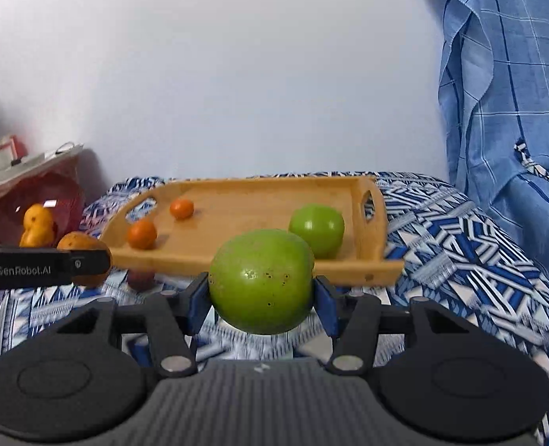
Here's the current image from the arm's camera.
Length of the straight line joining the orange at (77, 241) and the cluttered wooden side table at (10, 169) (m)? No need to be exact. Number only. 0.52
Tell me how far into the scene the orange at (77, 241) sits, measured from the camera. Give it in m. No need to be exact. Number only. 0.19
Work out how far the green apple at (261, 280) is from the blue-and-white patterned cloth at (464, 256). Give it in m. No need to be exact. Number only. 0.29
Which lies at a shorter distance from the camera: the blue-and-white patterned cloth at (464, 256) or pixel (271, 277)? pixel (271, 277)
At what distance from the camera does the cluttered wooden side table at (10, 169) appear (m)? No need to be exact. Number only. 0.45
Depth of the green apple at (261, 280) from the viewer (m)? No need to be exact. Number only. 0.12
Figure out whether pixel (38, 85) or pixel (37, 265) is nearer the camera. pixel (37, 265)
